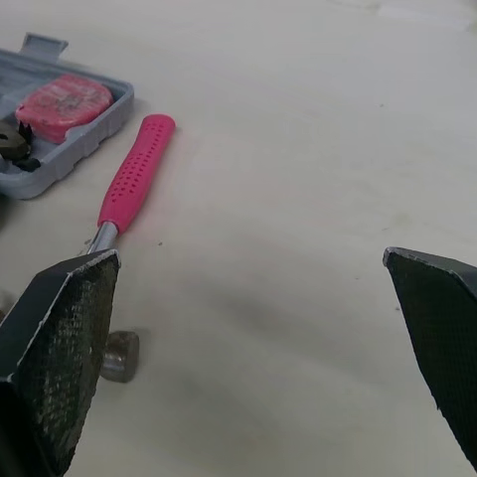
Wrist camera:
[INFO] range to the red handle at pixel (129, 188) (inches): 8.3
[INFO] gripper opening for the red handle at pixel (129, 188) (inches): 0.8
